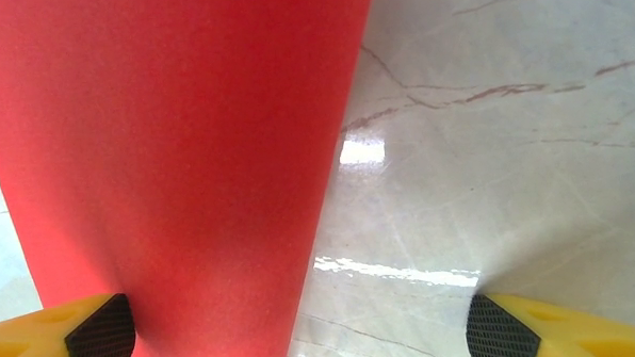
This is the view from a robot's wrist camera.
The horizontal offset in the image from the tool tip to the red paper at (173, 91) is 0.02 m left.
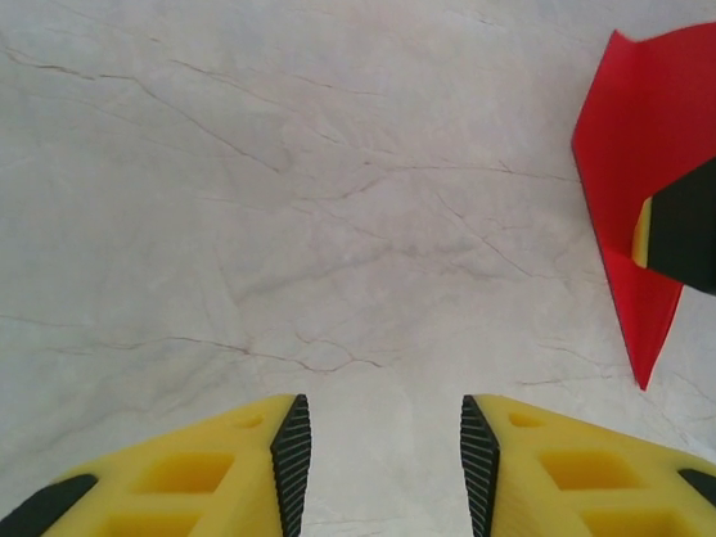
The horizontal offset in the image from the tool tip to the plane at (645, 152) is 0.14 m right.
